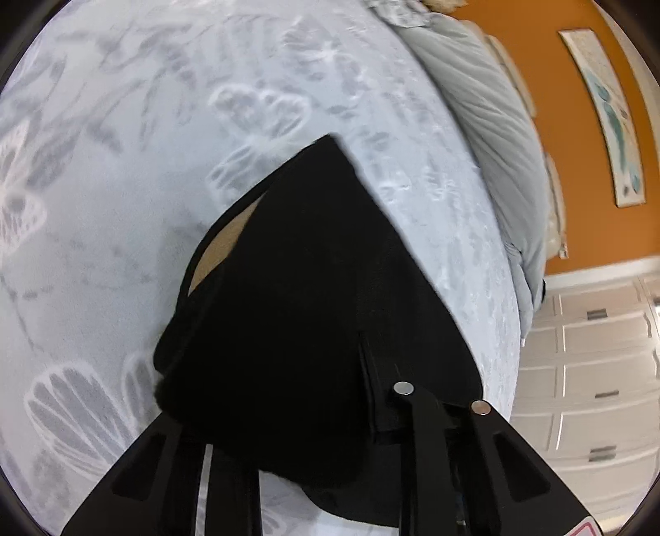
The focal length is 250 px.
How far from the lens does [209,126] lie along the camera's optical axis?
0.112 meters

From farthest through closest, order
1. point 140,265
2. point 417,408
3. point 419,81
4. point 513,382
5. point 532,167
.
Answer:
point 513,382 → point 532,167 → point 419,81 → point 140,265 → point 417,408

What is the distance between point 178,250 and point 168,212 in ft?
0.061

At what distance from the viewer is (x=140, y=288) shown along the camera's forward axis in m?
0.085

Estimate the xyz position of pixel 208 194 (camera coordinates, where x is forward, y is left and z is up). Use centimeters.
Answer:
(11.2, 6.1, 4.1)

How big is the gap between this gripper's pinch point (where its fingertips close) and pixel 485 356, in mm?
464

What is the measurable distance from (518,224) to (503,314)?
37.1cm

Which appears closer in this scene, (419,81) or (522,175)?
(419,81)

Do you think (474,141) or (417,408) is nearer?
(417,408)

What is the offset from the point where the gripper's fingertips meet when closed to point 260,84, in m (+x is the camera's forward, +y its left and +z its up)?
(0.007, 0.050, 0.170)

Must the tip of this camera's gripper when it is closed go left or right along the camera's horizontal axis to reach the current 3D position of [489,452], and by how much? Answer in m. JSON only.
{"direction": "right", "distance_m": 0.042}

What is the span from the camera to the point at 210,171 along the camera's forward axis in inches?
4.44

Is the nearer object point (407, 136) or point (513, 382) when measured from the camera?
point (407, 136)

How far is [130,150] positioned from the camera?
0.081 meters

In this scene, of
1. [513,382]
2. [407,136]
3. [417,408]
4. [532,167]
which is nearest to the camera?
[417,408]

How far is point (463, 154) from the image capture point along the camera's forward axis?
560mm

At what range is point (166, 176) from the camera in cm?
9.6

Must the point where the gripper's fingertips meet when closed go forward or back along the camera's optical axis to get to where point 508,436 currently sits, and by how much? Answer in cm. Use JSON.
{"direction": "back", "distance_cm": 8.1}

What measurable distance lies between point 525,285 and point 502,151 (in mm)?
706

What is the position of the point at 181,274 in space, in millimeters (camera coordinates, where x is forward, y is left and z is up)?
(99, 67, 1)

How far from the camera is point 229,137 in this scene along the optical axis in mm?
121

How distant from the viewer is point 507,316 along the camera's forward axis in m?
0.733

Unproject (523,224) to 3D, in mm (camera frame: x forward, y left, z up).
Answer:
(752, -723, 198)

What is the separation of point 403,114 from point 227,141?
29.4 centimetres

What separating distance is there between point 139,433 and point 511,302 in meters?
1.162

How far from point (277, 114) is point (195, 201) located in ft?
0.295

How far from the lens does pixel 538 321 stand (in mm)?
1704
